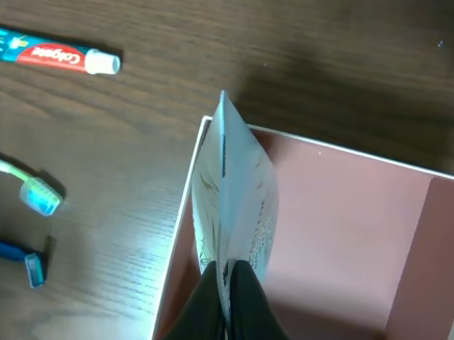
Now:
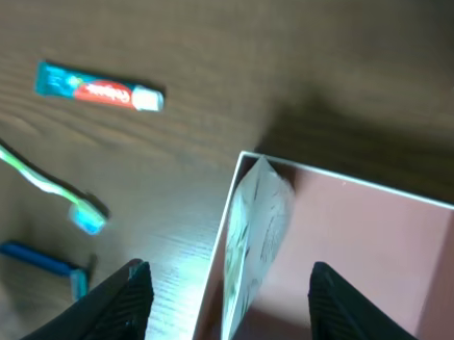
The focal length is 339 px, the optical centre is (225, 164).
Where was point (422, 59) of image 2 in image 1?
[401, 16]
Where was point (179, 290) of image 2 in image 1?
[145, 271]
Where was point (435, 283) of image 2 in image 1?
[413, 254]
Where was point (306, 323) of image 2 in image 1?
[281, 301]
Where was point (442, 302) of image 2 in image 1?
[419, 272]
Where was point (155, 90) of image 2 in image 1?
[111, 54]
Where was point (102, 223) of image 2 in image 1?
[58, 202]
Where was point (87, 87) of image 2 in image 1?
[34, 51]
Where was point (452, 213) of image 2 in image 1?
[431, 179]
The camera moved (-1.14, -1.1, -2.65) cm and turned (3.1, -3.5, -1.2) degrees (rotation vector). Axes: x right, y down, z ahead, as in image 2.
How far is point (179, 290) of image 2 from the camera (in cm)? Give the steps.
In image 1: (145, 271)
Lens distortion: small
Corrected for the turn = (145, 271) rotated by (-3.1, 3.5, 1.2) degrees = (163, 289)
Shift in x = 163 - 179 = -16 px
Pixels from centre = 163 - 225 = -62 px
Depth = (focal length * move right - pixels from centre * move ahead) / shift = (339 * (-1.14) - (-62) * (-2.65)) / (-16) = (-386.46 - 164.3) / (-16) = -550.76 / (-16) = 34.4 cm
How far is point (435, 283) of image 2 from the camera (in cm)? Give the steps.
In image 1: (413, 254)
Lens distortion: small
Corrected for the turn = (413, 254) rotated by (-3.1, 3.5, 1.2) degrees = (442, 282)
Shift in x = 442 - 435 = 7 px, too small to triangulate
Depth by eye ~ 29.7 cm
